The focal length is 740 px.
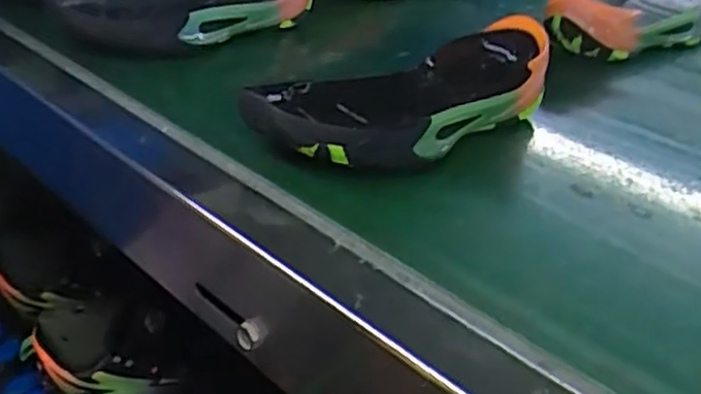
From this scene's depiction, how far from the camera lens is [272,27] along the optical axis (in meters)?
0.681

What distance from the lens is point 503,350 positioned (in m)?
0.322

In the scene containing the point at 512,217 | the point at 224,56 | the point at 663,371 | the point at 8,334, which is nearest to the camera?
the point at 663,371

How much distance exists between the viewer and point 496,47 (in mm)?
568

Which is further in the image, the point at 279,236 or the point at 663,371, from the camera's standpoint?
the point at 279,236

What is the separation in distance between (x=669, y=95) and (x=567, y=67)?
0.308 ft

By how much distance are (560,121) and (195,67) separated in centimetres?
29.0

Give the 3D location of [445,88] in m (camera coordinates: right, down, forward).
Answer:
(0.069, -0.079, 0.539)

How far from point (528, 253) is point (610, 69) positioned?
1.102ft

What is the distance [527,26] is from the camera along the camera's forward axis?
55.7 centimetres

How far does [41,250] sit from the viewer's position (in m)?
0.853

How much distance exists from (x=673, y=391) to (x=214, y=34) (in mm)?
455

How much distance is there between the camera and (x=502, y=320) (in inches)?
13.74

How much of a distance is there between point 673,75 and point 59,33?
52.5 centimetres

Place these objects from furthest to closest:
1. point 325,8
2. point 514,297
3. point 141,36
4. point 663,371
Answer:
point 325,8, point 141,36, point 514,297, point 663,371

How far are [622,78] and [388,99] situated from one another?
243mm

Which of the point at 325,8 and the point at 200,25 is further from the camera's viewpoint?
the point at 325,8

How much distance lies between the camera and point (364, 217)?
414 mm

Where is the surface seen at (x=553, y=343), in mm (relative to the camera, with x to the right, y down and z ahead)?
(92, 67, 337)

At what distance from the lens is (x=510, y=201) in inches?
17.33

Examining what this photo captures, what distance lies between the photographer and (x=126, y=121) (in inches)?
19.53

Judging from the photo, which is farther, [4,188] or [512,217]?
[4,188]

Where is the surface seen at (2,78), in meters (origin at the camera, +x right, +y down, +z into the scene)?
(-0.265, -0.090, 0.566)
